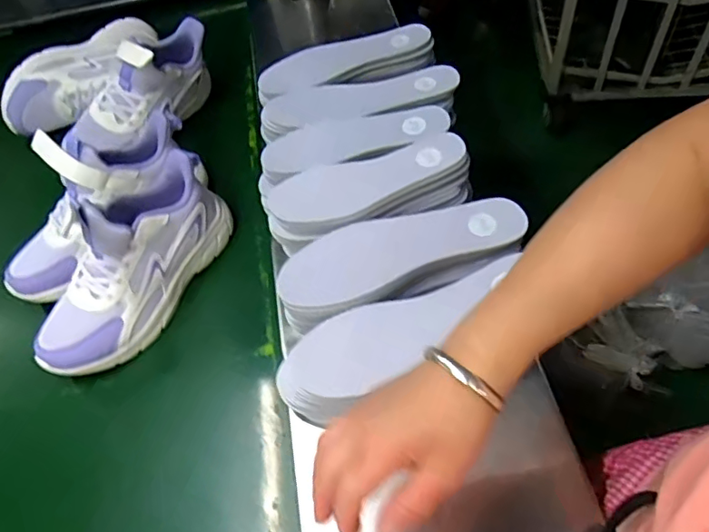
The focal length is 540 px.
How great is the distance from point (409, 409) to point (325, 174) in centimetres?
33.7

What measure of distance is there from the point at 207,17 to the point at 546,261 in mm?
970

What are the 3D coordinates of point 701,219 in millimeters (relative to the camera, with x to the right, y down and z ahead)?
(183, -25, 283)

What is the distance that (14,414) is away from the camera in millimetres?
549

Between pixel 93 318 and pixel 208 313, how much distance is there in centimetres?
11.8

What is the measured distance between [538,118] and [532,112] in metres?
0.031

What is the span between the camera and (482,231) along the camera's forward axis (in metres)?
0.511

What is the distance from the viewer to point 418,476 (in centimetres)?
28.0

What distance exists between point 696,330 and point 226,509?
3.579ft

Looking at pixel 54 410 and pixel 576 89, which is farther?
pixel 576 89

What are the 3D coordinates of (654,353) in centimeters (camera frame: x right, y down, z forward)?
(62.2, 18.1, 111.3)

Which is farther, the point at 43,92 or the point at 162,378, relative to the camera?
the point at 43,92

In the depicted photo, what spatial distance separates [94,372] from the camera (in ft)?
1.852

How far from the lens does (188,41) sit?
29.80 inches

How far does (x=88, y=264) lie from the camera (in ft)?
1.843

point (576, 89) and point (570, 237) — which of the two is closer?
point (570, 237)

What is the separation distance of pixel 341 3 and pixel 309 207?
0.550m

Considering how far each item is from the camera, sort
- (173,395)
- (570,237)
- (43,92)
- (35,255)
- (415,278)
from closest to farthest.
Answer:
(570,237)
(415,278)
(173,395)
(35,255)
(43,92)

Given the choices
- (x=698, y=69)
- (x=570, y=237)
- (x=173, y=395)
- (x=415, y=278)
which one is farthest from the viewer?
(x=698, y=69)

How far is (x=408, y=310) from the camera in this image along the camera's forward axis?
1.577 ft

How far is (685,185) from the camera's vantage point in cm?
27.2

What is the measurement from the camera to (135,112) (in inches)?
27.88

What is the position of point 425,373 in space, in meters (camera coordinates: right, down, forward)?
(0.039, 0.059, 0.295)
